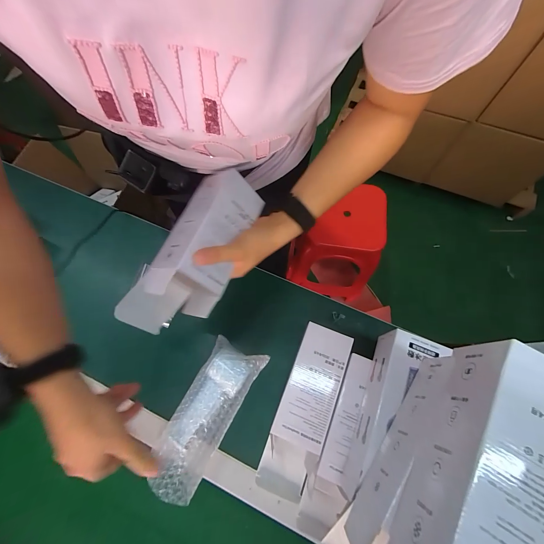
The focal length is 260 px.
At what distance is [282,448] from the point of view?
0.399m

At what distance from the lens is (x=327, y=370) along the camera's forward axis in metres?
0.377

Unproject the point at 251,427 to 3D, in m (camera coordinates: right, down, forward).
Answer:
(-0.033, 0.252, 0.423)

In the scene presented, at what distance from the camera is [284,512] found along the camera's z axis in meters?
0.366

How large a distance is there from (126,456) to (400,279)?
4.137ft

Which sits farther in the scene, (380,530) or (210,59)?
(380,530)

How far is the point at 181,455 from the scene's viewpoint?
0.342 meters

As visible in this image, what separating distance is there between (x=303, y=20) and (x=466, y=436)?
289 millimetres

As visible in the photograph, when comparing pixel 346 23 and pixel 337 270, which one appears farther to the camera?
pixel 337 270

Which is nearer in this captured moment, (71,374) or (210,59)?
(210,59)

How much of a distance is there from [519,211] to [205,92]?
1794mm

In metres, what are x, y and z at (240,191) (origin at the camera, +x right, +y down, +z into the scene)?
(-0.044, -0.113, 0.365)

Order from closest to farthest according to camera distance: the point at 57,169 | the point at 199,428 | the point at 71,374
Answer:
the point at 71,374
the point at 199,428
the point at 57,169

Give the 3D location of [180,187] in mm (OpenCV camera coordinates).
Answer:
(-140, -130, 400)

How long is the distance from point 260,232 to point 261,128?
0.484 feet

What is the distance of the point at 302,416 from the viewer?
1.164 ft

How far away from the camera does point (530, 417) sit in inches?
6.61

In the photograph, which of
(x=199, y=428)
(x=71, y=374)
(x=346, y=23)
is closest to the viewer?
(x=346, y=23)

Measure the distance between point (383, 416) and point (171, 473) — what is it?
0.896 ft

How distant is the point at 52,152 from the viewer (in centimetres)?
98.7

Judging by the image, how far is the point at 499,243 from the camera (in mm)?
1467

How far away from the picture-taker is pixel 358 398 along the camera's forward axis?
363 millimetres

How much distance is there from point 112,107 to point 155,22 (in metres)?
0.066
